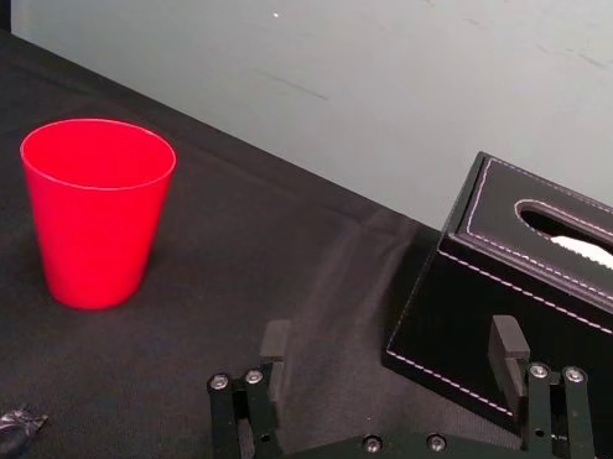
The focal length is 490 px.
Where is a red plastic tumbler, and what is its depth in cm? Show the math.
Pixel: (98, 173)
Edge pixels: (90, 118), (126, 297)
Apparent size = sqrt((126 - 90)^2 + (297 - 118)^2) = 183 px
Actual size ≈ 9.3 cm
Distance = focal length * actual size / apparent size = 490 * 9.3 / 183 = 24.9 cm
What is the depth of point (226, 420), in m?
0.143
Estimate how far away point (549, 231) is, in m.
0.291
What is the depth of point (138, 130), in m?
0.251
